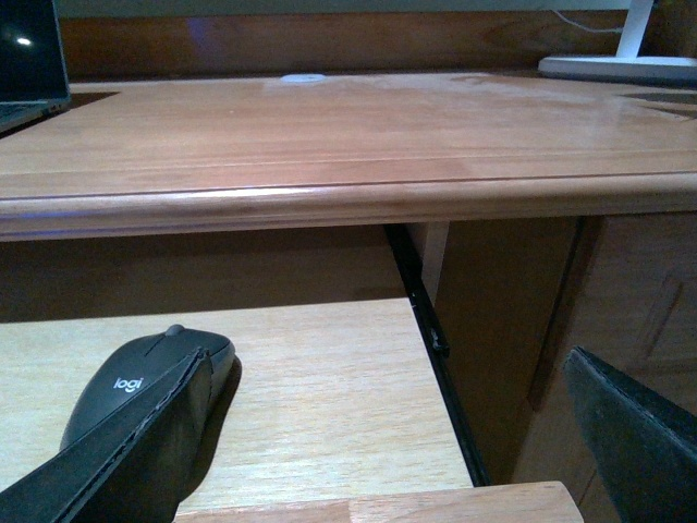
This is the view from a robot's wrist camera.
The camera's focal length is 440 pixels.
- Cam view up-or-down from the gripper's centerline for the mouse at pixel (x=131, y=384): Down
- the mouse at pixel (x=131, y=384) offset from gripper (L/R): Left 9.6 centimeters
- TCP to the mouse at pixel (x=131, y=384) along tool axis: 5.1 centimeters
